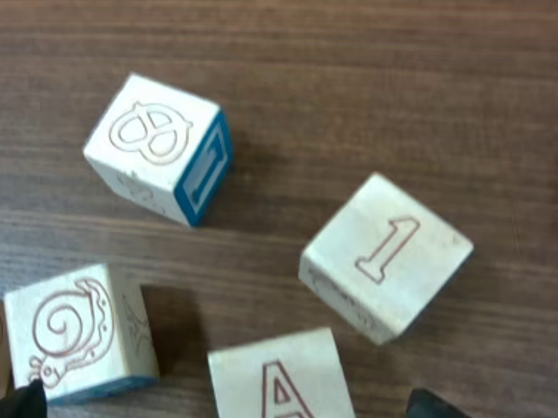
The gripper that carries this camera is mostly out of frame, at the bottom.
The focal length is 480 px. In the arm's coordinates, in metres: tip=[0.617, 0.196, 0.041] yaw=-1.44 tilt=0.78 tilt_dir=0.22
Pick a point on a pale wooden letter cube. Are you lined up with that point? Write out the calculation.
Pale wooden letter cube: at (279, 384)
Spot straight below the gripper: (230, 411)
Gap right in the image ~ 0.012 m
Gap up in the image ~ 0.006 m
Image right, in the arm's axes = (cos(yaw), sin(yaw)) = (cos(-1.44), sin(-1.44)) = (0.130, -0.991)
Image up, in the arm's axes = (-sin(yaw), cos(yaw)) = (0.991, 0.130)
Move = gap right * image right + gap up * image up = 0.012 * (0.130, -0.991) + 0.006 * (0.991, 0.130) = (0.008, -0.011) m
New position = tip + move = (0.617, 0.196) + (0.008, -0.011) = (0.625, 0.185) m
Distance to move = sqrt(0.008**2 + (-0.011)**2) = 0.014 m
Lined up (within 0.02 m)? 0.014 < 0.02, so yes
